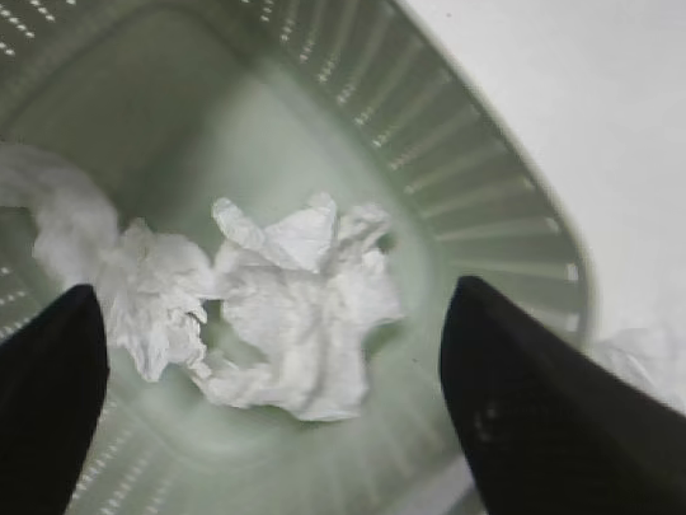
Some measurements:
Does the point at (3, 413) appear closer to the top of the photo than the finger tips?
No

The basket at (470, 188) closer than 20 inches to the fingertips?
Yes

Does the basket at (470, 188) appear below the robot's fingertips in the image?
No

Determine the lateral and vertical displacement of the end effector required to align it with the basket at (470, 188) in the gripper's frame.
Right by 3.2 inches; down by 1.0 inches

